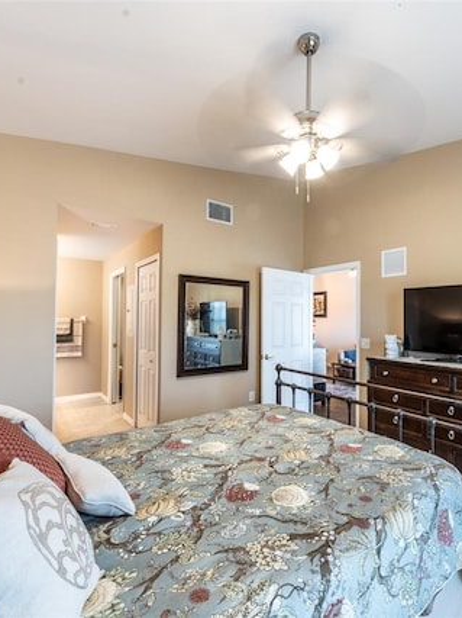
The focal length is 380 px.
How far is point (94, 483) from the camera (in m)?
1.26
